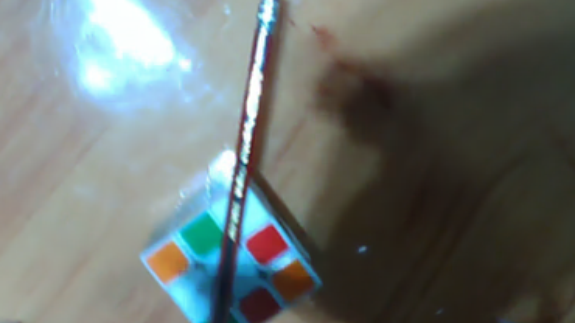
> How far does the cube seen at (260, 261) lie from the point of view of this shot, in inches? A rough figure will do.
Roughly 11 inches from the viewpoint.
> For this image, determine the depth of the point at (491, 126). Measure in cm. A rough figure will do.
Estimated at 35 centimeters.
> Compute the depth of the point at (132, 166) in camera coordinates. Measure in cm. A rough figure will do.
I'd say 34 centimeters.
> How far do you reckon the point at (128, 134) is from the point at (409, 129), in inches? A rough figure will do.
About 5 inches.
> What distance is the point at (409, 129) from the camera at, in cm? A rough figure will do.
35 centimeters.
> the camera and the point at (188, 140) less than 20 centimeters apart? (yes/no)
No
